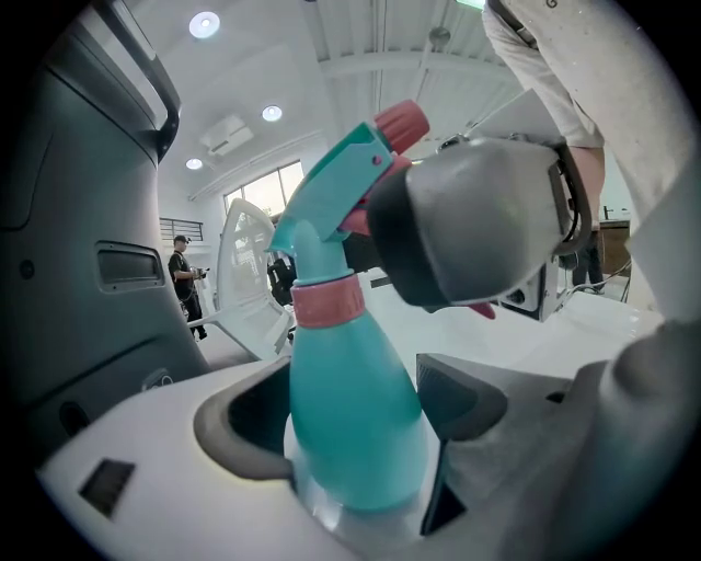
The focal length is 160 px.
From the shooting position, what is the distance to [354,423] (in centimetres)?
6.4

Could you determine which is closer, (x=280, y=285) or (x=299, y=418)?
(x=299, y=418)

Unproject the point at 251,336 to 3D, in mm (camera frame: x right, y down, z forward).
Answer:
(-295, 173, 423)

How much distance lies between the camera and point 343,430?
0.06 metres

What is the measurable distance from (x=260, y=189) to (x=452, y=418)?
6284 millimetres

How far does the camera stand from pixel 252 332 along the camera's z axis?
0.44 m

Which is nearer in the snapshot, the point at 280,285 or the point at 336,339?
the point at 336,339

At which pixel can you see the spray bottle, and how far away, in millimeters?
(348, 377), 70 millimeters

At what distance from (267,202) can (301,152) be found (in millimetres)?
1867

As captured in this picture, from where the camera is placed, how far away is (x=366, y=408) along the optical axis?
0.07 meters

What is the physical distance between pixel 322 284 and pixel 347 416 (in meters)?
0.07

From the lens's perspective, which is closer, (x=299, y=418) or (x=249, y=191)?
(x=299, y=418)

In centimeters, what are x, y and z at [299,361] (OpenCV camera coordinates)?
(-2.8, 4.4, 7.9)

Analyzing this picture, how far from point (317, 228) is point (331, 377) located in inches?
2.90

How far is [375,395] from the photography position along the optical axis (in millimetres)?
69

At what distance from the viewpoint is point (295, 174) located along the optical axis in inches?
178.47

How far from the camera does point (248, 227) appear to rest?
494 millimetres

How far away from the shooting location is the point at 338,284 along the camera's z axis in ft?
0.26
